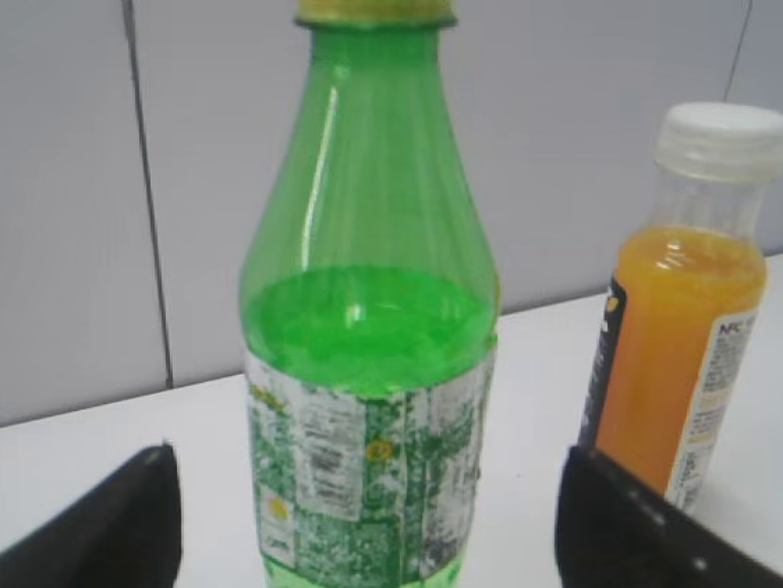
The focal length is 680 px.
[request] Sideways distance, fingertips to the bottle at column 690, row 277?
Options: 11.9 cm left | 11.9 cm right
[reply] 11.9 cm right
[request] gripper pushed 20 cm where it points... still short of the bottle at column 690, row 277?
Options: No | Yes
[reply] No
